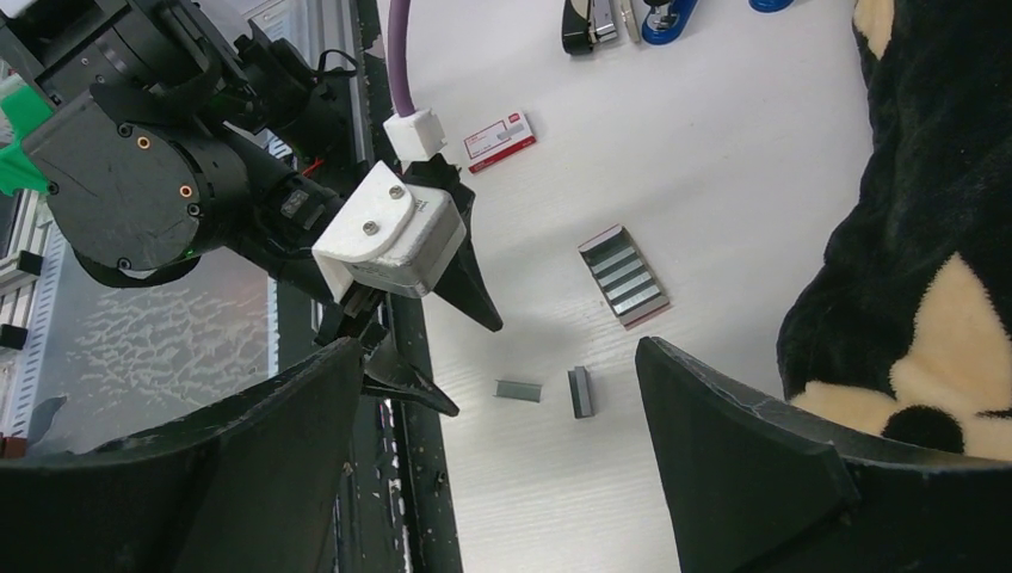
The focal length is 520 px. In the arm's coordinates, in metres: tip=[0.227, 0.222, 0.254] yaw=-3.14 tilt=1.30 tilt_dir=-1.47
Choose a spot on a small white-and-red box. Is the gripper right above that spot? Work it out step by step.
Small white-and-red box: pixel (504, 137)
Going straight down, the gripper lands at: (614, 439)
Gap right in the picture: about -0.079 m
Gap up in the picture: about 0.273 m
Picture right, in the arm's axes = (cos(yaw), sin(yaw)) = (cos(-3.14), sin(-3.14)) = (-1.000, -0.002)
Picture up, in the arm's axes = (-sin(yaw), cos(yaw)) = (0.002, -1.000)
Move = gap right * picture right + gap up * picture up = -0.079 * (-1.000, -0.002) + 0.273 * (0.002, -1.000) = (0.080, -0.273) m
Target = tip + move = (0.227, 0.222) + (0.080, -0.273) = (0.307, -0.051) m
Distance to move = sqrt(0.080^2 + (-0.273)^2) = 0.284 m
Lined up (within 0.02 m)? 0.284 >= 0.02, so no
